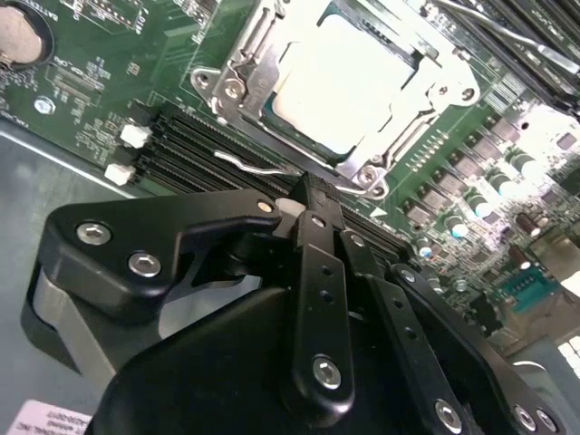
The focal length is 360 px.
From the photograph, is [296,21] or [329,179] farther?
[329,179]

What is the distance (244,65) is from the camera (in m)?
0.14

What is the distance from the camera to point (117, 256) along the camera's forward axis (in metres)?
0.07

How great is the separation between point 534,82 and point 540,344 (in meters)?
0.14

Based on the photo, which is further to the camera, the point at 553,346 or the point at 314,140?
the point at 553,346

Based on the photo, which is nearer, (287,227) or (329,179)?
(287,227)

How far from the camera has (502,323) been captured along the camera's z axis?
0.20 m

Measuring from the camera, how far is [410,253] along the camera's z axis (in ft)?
0.62

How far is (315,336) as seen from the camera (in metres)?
0.07

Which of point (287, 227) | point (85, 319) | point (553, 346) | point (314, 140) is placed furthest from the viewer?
point (553, 346)

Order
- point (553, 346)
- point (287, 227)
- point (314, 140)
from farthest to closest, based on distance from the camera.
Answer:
point (553, 346) > point (314, 140) > point (287, 227)

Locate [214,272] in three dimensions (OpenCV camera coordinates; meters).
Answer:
(-0.023, 0.018, 0.110)

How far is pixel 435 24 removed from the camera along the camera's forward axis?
134 mm

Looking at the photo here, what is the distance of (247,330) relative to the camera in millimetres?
75

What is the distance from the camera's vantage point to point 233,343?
0.07 m

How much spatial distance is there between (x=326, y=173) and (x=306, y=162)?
0.01 metres

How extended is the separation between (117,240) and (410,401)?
0.07 meters

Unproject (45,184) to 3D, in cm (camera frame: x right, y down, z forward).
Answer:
(-10.5, -1.3, 15.4)

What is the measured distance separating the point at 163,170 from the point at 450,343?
0.14m

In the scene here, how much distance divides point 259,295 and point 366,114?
0.313 ft

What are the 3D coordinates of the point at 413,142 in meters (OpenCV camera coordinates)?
(0.055, -0.032, 0.157)

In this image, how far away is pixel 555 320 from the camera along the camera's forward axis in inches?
7.43

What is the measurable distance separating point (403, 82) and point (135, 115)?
0.11 metres
